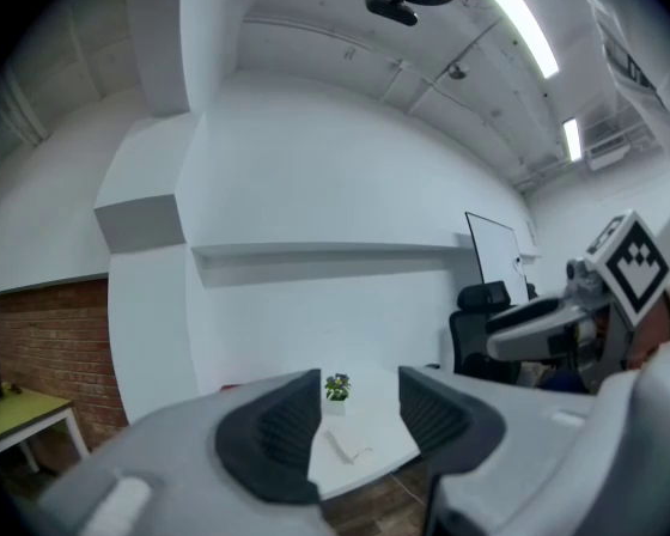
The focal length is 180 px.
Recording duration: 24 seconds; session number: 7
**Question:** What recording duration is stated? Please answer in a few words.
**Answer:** 24 seconds

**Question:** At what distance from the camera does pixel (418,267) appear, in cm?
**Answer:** Pixel (418,267) lies at roughly 115.4 centimeters from the camera.

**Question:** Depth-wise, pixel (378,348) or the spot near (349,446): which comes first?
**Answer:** Checking pixel (378,348) against the spot near (349,446), the one with less depth is the spot near (349,446).

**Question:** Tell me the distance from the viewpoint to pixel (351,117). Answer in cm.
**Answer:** In camera coordinates, pixel (351,117) has a depth of 112.8 centimeters.

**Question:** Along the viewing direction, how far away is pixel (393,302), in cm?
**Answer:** The distance between the lens and pixel (393,302) is 102.8 centimeters.

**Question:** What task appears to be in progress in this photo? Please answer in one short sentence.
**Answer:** A gripper with open jaws is being held facing a white table with objects on it.

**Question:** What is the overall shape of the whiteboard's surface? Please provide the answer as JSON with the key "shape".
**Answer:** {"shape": "rectangular"}

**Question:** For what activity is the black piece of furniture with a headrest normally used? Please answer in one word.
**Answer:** Sitting

